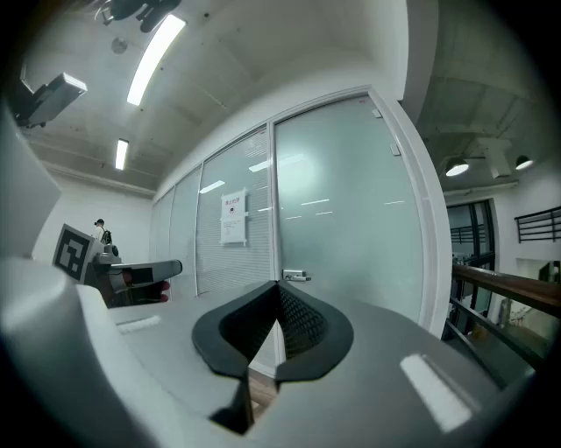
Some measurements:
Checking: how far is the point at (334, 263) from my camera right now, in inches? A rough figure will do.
27
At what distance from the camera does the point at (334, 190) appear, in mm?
723
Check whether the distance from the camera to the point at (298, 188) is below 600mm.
No.
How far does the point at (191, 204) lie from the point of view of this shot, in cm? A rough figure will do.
146
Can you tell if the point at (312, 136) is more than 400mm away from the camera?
Yes.
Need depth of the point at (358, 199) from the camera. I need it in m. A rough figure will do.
0.66
